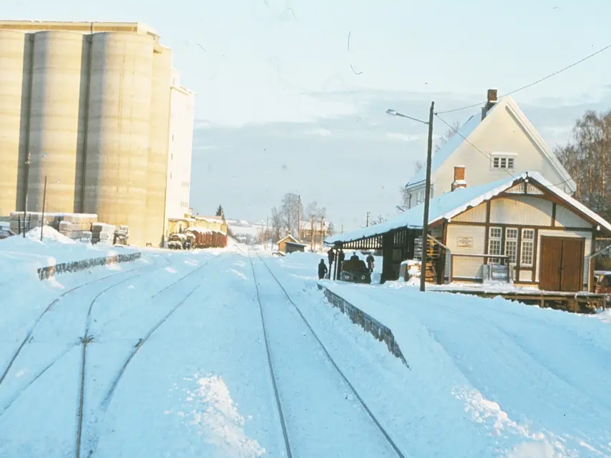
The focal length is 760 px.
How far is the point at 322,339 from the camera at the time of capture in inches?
676

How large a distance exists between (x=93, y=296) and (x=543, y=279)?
2010cm

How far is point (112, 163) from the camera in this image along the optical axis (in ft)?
224

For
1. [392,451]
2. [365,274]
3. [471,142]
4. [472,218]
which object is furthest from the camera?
[471,142]

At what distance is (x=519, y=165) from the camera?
5111cm

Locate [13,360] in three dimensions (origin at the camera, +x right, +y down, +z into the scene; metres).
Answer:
(-4.62, 2.08, 12.10)

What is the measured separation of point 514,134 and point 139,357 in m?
42.3

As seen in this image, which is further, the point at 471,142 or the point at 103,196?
the point at 103,196

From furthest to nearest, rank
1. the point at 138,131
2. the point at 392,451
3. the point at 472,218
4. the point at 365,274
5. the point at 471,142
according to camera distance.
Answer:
the point at 138,131, the point at 471,142, the point at 365,274, the point at 472,218, the point at 392,451

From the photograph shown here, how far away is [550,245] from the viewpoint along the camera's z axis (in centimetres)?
3333

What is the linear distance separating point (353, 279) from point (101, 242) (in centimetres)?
3014

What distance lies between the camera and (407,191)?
58.0 meters

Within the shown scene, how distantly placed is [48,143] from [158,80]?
1249cm

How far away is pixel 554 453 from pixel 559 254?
26.4 m

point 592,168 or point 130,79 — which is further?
point 130,79

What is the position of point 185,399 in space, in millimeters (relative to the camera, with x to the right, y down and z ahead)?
(-1565, 2231, 9961)

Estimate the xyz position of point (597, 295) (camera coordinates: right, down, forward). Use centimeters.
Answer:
(1207, 276, 3094)

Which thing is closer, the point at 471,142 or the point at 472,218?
the point at 472,218

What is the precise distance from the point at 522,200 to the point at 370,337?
63.4 ft

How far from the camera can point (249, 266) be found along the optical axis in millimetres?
54341

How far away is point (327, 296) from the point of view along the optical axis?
25.6 m

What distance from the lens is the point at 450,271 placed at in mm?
33062

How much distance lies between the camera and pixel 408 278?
1326 inches
